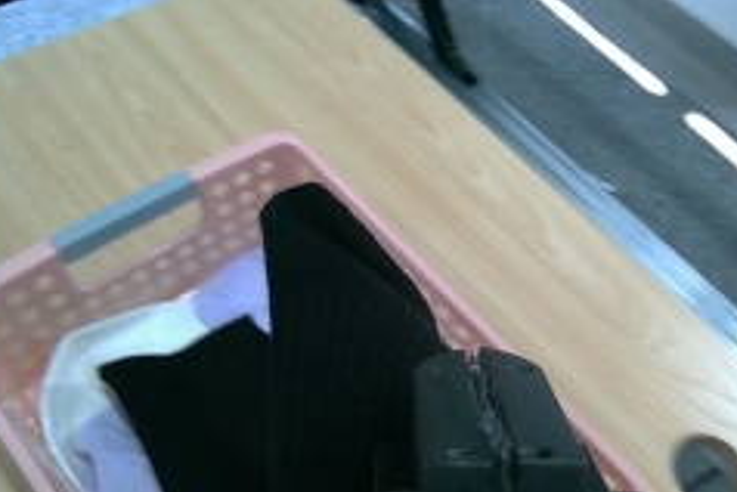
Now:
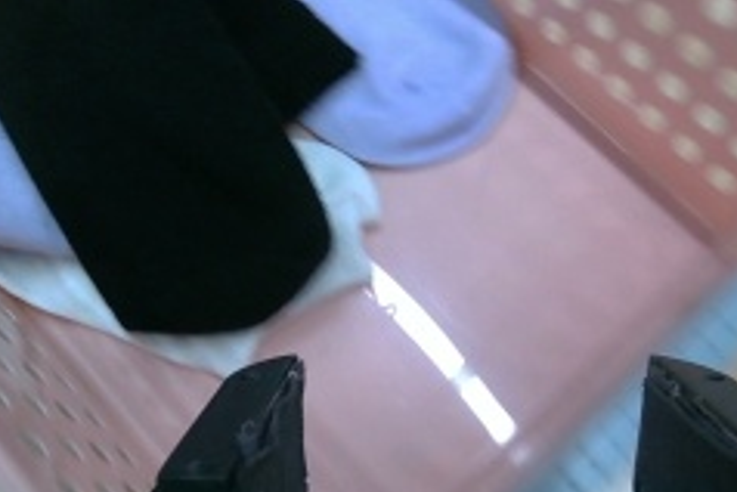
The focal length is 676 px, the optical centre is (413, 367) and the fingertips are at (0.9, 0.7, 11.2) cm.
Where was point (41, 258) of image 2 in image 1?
out of view
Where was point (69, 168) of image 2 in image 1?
[184, 478]
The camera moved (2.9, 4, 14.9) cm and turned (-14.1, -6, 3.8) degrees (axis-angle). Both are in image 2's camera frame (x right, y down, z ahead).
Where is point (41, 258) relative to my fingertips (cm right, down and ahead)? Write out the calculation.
Match in image 1: out of view, so can't triangulate
Depth by eye: about 21.9 cm
Right of the camera: about -12.2 cm
Down from the camera: about -3.6 cm
Offset = (right, down, depth) - fingertips = (-12.2, -3.6, 21.9) - (0.9, 0.7, 11.2) = (-13.1, -4.3, 10.7) cm
Would the fingertips close on that exact spot? no
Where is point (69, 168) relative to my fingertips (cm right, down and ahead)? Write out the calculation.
Match in image 1: (184, 478)
Lens distortion: small
With the camera's turn undone = (184, 478) rotated by (14.1, 6, -3.8) degrees = (265, 322)
Shift in x = 265 - 69 = 196 px
Pixels from centre = 265 - 413 = -148 px
Depth = (focal length * move right - pixels from centre * move ahead) / shift = (676 * 2.9 - (-148) * 14.9) / 196 = (1960.4 - (-2205.2)) / 196 = 4165.6 / 196 = 21.3 cm
Right of the camera = (x - centre x) * depth / focal length = (69 - 413) * 21.3 / 676 = -10.8 cm
Down from the camera = (y - centre y) * depth / focal length = (168 - 367) * 21.3 / 676 = -6.3 cm
Offset = (right, down, depth) - fingertips = (-10.8, -6.3, 21.3) - (0.9, 0.7, 11.2) = (-11.7, -7.0, 10.1) cm
Would the fingertips close on that exact spot? no
